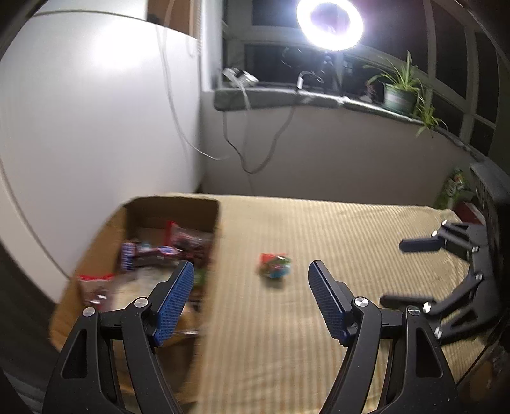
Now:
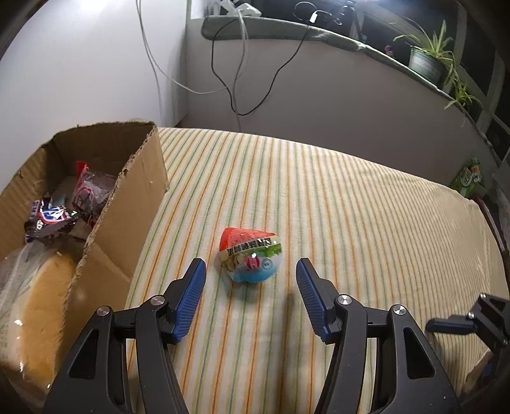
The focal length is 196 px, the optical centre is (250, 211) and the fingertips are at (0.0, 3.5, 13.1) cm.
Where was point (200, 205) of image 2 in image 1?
[245, 244]
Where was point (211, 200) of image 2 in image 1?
[250, 241]
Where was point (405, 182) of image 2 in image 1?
[374, 212]
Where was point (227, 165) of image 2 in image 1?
[256, 220]
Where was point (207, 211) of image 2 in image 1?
[249, 246]
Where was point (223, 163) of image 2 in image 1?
[253, 219]
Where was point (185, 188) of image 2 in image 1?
[234, 235]
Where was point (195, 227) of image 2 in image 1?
[245, 255]
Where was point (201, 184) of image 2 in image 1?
[243, 233]
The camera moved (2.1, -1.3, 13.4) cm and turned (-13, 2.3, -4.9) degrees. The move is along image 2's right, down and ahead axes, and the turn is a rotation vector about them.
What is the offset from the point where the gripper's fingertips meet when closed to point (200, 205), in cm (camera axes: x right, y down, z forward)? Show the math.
In image 1: (245, 244)
Lens distortion: small
Without the rotation = (245, 244) rotated by (13, -2.3, 4.9) degrees = (236, 198)
Parallax in x = 236 - 200 = 36 px
Pixels from centre = 236 - 250 = -14 px
Depth = (focal length · move right - pixels from centre · move ahead) / parallax = (196 · 2.1 - (-14) · 13.4) / 36 = (411.6 - (-187.6)) / 36 = 599.2 / 36 = 16.6 cm
Right of the camera = (x - centre x) · depth / focal length = (200 - 250) · 16.6 / 196 = -4.2 cm
Down from the camera = (y - centre y) · depth / focal length = (205 - 211) · 16.6 / 196 = -0.5 cm
From the fingertips = (right, down, depth) - fingertips = (-4.2, -0.5, 16.6) - (0.0, 3.5, 13.1) = (-4.2, -4.0, 3.5) cm
Would the fingertips close on that exact spot? no
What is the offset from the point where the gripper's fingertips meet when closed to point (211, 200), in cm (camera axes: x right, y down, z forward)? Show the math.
In image 1: (250, 241)
Lens distortion: too large to triangulate
Depth by eye ≈ 16.3 cm
Right of the camera ≈ -3.4 cm
Down from the camera ≈ -0.9 cm
From the fingertips = (right, down, depth) - fingertips = (-3.4, -0.9, 16.3) - (0.0, 3.5, 13.1) = (-3.4, -4.4, 3.2) cm
Would the fingertips close on that exact spot? no
